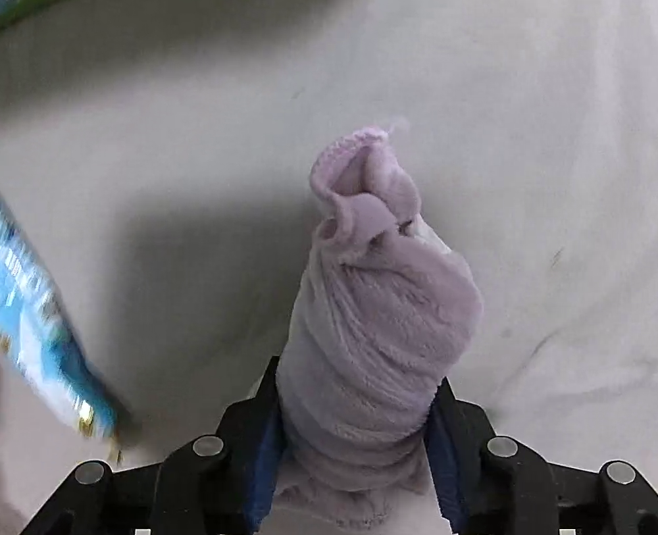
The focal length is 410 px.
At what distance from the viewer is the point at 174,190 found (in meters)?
0.115

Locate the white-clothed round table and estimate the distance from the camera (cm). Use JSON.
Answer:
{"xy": [587, 94], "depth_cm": 10.0}

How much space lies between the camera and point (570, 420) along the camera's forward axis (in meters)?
0.115

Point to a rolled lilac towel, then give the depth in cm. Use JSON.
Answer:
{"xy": [374, 326], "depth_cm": 8.2}

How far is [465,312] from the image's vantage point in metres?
0.081

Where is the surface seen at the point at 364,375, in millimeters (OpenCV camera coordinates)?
(7, 22, 82)

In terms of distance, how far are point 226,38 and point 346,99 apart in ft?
0.138

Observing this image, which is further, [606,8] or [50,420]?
[50,420]

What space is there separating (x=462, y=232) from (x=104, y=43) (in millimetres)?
132

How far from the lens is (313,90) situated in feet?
0.347

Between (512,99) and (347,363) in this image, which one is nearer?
(347,363)

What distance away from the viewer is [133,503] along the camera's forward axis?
64 mm

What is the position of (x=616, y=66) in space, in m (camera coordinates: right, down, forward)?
(0.094, -0.067, 0.097)

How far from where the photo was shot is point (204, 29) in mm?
105

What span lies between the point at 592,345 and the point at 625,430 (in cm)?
4.2

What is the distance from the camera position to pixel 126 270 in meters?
0.120

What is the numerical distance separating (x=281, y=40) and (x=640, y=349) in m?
0.155

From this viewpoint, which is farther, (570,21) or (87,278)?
(87,278)

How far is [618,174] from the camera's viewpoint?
104 millimetres
